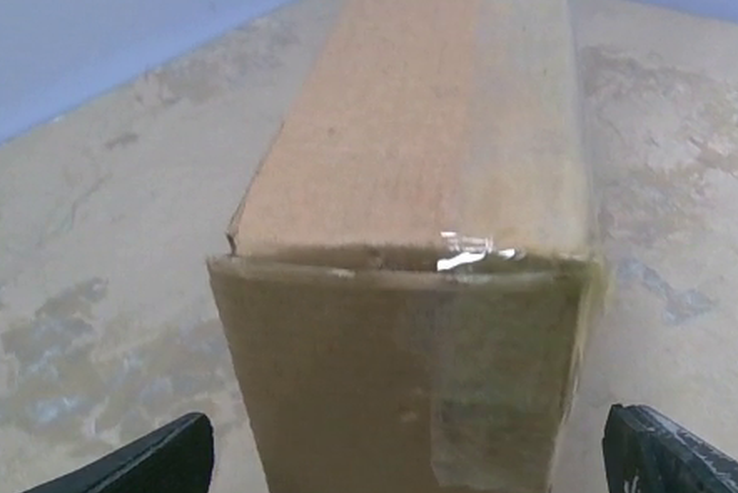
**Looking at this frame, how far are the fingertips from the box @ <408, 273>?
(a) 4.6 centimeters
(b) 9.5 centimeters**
(a)

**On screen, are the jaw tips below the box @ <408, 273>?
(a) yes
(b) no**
(a)

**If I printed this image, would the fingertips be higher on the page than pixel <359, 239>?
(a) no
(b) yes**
(a)

